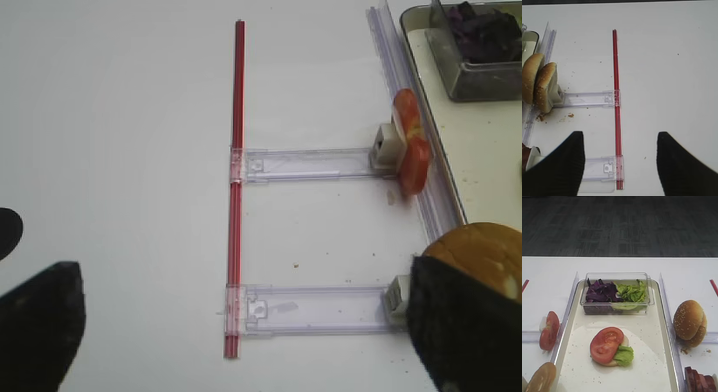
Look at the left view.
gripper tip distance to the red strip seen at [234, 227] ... 25.4 centimeters
